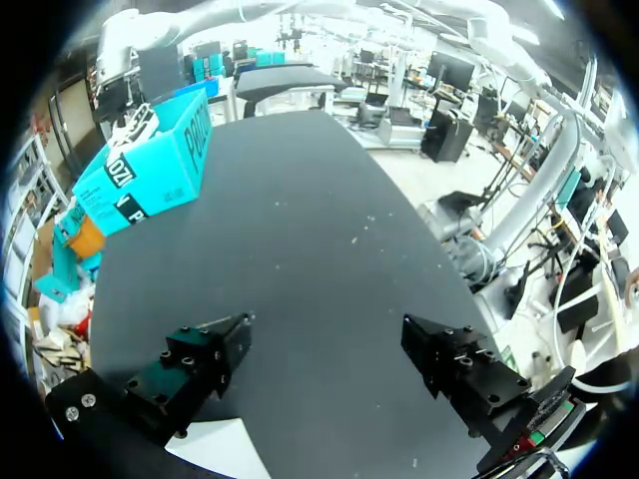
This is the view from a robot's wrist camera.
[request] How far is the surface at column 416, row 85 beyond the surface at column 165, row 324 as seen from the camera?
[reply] 139.2 cm
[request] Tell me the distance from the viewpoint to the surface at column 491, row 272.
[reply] 80.0 cm
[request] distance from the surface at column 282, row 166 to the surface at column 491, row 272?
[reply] 103.0 cm
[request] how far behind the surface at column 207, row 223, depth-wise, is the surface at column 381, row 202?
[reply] 5.4 cm
